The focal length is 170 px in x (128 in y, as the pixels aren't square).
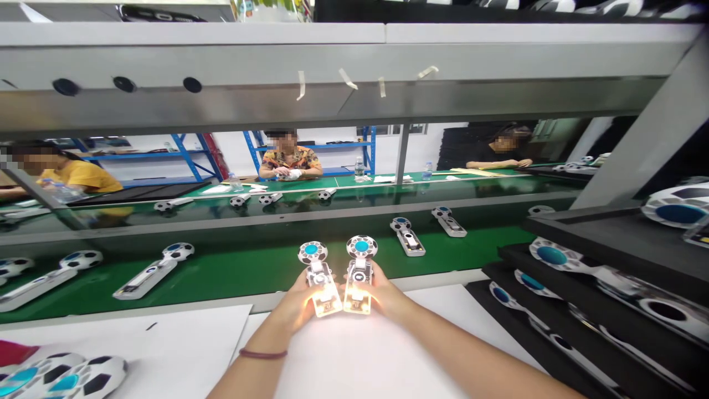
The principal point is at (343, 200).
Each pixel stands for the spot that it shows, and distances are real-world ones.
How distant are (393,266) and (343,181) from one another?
37.80 inches

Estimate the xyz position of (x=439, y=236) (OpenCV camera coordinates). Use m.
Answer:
(0.305, 0.152, 0.554)

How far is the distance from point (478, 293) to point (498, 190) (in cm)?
217.1

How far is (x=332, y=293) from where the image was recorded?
0.316 metres

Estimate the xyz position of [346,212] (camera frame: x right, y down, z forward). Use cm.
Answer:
(1.3, 6.9, 77.9)

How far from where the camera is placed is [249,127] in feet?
4.348

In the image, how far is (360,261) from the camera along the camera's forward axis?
35.3cm

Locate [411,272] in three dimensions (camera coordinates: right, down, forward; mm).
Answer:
(166, 233, 421)

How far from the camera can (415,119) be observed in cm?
95.7

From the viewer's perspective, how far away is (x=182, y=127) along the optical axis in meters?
1.612

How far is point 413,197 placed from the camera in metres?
1.350

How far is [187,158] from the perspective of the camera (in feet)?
9.845

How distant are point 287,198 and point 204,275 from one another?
0.753m

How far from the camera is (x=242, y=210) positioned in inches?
35.65

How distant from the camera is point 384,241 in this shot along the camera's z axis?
57.4cm
